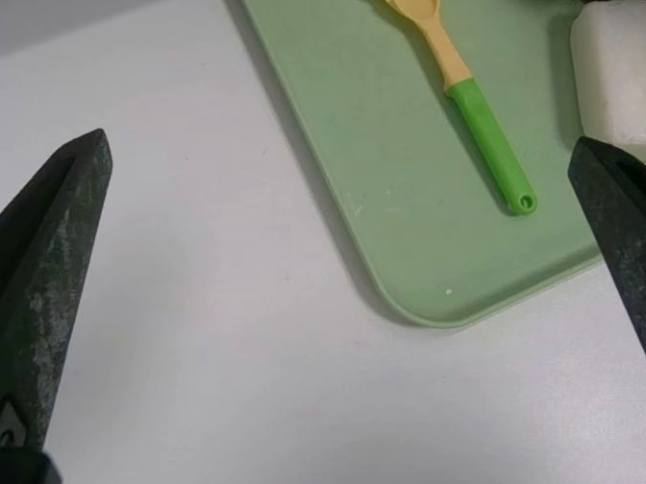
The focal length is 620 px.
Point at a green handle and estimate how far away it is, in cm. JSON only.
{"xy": [464, 92], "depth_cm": 32.1}
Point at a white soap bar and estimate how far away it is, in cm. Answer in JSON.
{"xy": [639, 70], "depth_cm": 31.5}
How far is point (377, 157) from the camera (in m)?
0.321
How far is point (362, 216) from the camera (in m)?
0.311
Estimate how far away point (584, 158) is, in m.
0.119
